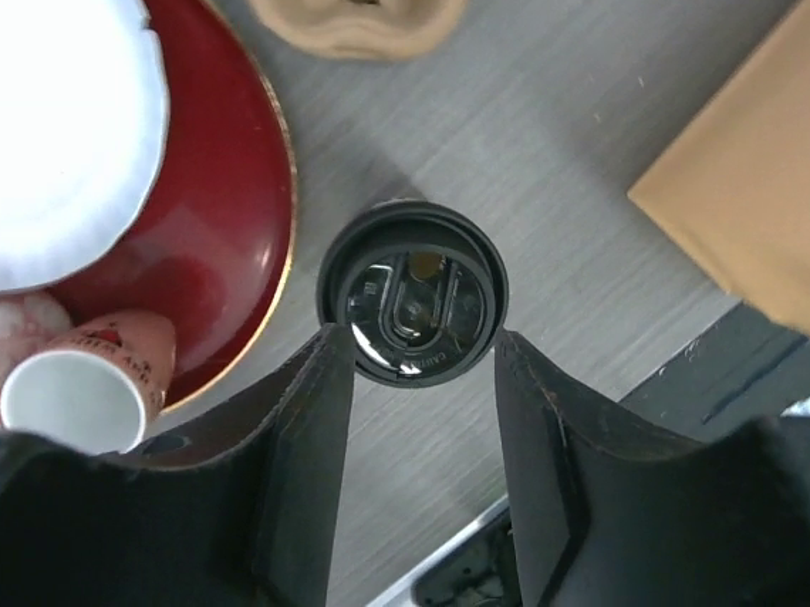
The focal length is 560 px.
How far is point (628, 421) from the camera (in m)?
0.084
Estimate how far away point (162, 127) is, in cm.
28.4
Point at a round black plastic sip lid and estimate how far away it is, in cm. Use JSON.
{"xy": [412, 276], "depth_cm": 24.1}
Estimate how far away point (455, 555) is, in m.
0.435
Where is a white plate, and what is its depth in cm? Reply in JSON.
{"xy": [71, 74], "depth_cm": 29.3}
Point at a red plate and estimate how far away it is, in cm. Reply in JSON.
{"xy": [203, 259], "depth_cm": 34.6}
